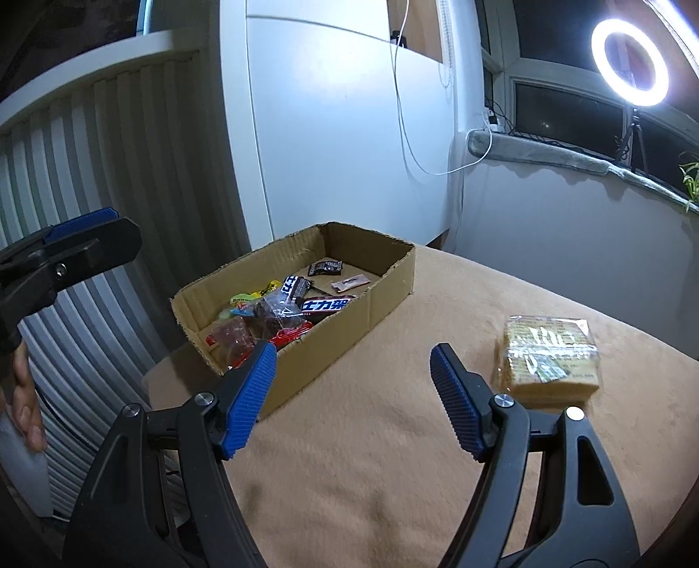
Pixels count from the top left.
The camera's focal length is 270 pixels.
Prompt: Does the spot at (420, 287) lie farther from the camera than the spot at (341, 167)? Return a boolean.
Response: False

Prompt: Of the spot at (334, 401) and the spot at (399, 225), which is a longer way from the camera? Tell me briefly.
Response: the spot at (399, 225)

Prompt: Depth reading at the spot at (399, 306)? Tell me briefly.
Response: It's roughly 322 millimetres from the lens.

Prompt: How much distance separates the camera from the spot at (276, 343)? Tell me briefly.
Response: Roughly 254 millimetres from the viewpoint.

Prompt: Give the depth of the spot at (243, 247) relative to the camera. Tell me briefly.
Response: 350 millimetres.

